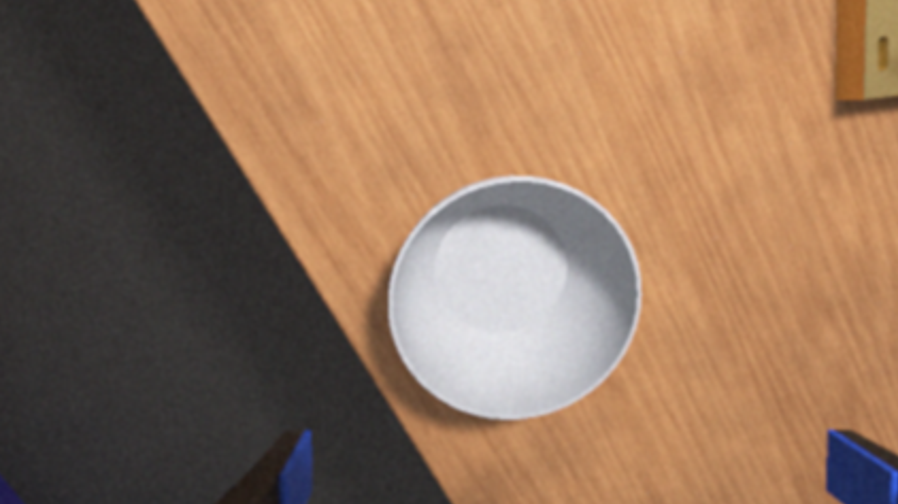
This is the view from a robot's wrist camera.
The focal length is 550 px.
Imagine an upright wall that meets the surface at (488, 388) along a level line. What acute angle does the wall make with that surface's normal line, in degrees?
73
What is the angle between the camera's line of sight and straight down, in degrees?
17
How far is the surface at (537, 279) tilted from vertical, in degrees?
90
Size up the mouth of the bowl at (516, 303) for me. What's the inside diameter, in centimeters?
11.9
